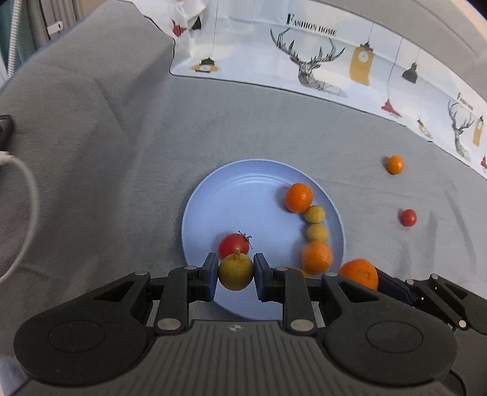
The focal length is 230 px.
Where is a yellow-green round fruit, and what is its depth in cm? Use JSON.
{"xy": [236, 268], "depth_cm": 12.5}
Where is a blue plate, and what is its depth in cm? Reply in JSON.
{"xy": [242, 196], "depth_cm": 28.0}
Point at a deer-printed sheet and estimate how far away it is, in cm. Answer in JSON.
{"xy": [308, 47], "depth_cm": 43.6}
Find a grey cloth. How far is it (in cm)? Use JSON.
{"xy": [117, 139], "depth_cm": 23.6}
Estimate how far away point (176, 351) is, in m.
0.048
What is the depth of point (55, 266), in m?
0.144
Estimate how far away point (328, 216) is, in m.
0.275
